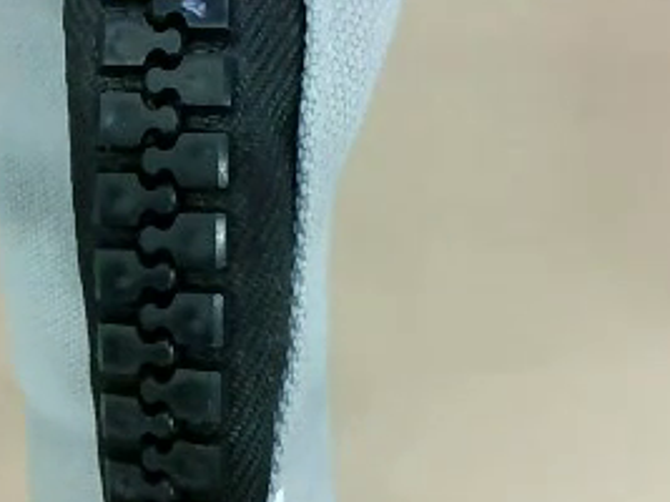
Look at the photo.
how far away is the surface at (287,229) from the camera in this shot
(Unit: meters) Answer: roughly 0.092 meters
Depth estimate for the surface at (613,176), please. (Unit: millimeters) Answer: roughly 412 millimeters
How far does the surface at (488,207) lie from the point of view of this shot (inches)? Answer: roughly 15.7 inches
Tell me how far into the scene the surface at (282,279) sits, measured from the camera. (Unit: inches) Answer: roughly 3.6 inches
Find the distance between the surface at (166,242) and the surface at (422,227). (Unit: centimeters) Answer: roughly 31.6 centimeters
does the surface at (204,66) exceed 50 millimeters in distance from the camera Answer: yes
